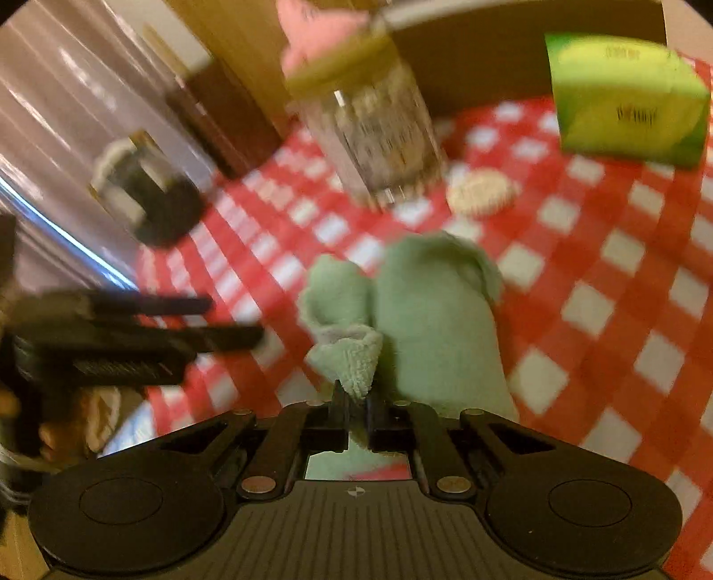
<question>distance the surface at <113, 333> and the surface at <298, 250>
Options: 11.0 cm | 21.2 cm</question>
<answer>21.2 cm</answer>
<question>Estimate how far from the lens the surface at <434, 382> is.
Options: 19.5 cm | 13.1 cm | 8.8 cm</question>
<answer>13.1 cm</answer>
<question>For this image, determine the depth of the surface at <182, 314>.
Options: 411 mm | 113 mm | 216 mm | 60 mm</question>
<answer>216 mm</answer>
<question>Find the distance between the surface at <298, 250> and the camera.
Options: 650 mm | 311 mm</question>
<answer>311 mm</answer>
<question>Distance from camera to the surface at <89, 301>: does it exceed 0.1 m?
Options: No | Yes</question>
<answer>Yes</answer>
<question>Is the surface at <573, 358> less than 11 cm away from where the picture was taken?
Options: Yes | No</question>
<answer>No</answer>
